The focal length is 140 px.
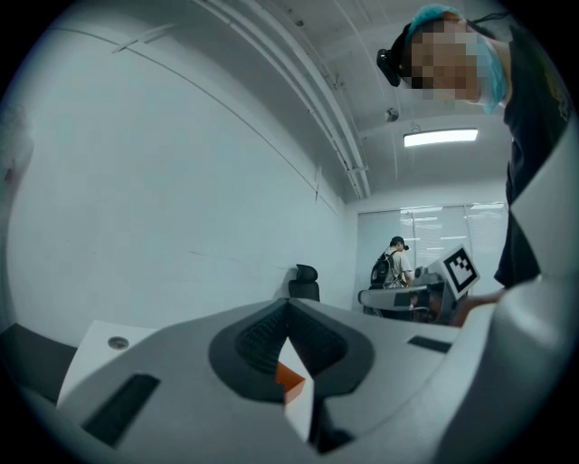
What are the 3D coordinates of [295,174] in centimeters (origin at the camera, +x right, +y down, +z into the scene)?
(7.5, -65.8, 148.0)

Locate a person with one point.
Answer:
(395, 264)

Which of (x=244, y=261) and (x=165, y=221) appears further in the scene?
(x=244, y=261)

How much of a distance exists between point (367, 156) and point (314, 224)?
230.8 cm

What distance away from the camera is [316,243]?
5.723 feet

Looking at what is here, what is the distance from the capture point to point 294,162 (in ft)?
4.887

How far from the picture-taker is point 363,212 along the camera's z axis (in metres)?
2.598

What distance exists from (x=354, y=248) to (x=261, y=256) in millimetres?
2075

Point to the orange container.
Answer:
[289,374]

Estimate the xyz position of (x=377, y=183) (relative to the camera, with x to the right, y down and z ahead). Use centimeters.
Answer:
(192.6, -106.0, 256.6)

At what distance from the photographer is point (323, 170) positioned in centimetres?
213.6

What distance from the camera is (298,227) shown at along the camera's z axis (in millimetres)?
1462

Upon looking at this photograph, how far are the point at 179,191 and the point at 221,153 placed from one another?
39.7 centimetres

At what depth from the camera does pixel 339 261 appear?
2403 millimetres

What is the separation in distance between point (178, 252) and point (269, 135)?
1270mm

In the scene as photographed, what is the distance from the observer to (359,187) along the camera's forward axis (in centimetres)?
240.6

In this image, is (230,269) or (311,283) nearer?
(230,269)

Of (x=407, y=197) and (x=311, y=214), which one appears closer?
(x=311, y=214)

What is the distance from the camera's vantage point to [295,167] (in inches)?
58.99
